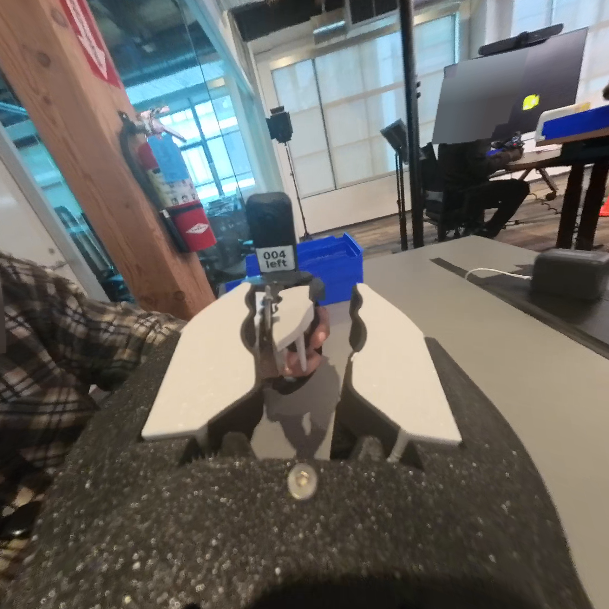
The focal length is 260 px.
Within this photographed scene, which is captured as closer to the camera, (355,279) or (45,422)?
(45,422)

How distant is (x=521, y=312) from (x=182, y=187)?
81.7 centimetres

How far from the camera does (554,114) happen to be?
81.79 inches

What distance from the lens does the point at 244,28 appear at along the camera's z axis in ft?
11.172

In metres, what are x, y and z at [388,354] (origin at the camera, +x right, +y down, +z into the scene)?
(0.028, 0.016, 0.084)

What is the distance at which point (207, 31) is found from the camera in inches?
92.55

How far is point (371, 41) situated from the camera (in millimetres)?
4014

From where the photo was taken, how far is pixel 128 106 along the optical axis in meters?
0.718

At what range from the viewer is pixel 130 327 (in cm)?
42.4

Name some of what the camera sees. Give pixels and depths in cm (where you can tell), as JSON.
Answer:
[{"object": "screw", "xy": [268, 308], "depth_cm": 16.2}, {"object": "white cable", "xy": [500, 271]}, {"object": "wooden post", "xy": [82, 165], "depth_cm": 65.1}, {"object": "blue bin", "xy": [329, 263], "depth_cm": 49.5}]

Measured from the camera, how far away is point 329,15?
339.6 cm

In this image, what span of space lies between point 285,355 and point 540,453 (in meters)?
0.227

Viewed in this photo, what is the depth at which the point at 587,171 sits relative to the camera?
159.98 inches

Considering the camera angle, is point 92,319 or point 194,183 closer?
point 92,319

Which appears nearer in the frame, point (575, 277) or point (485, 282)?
point (575, 277)

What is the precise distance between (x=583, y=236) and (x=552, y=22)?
14.882ft

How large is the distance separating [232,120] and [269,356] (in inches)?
196.72

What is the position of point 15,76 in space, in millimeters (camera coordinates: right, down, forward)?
(-656, -517, 580)
